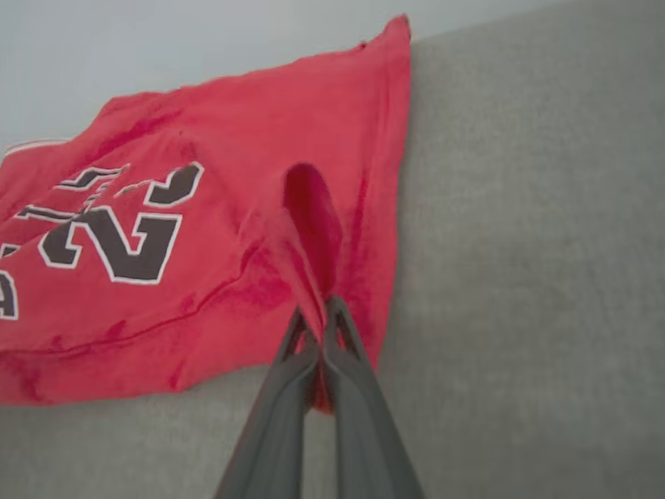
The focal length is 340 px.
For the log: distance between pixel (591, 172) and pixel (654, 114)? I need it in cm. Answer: 5
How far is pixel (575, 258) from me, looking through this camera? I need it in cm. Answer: 14
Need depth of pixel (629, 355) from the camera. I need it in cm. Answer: 12
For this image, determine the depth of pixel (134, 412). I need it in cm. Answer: 16
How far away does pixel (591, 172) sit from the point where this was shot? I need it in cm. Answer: 16
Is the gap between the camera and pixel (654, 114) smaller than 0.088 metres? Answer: no
